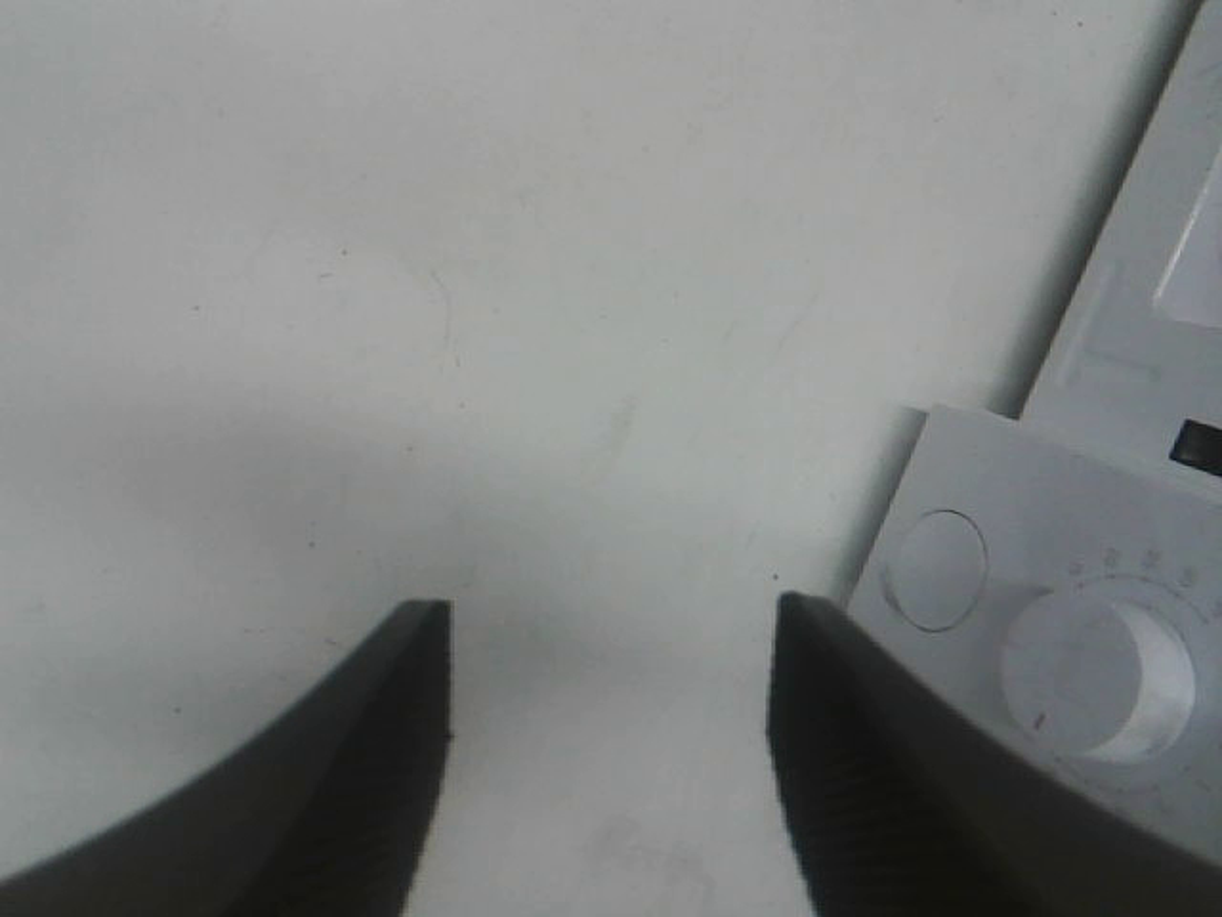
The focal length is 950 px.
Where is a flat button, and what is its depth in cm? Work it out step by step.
Position in the image: (940, 570)
Opposite edges: (906, 618), (974, 523)
Apparent size = sqrt((974 - 906)^2 + (618 - 523)^2) = 117 px
Real size: about 3.6 cm
Depth = focal length * real size / apparent size = 950 * 3.6 / 117 = 29.2 cm
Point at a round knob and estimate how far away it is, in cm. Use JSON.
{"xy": [1093, 673], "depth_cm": 21.4}
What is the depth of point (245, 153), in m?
0.233
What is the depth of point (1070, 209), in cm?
31.3
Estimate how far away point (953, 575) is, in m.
0.280
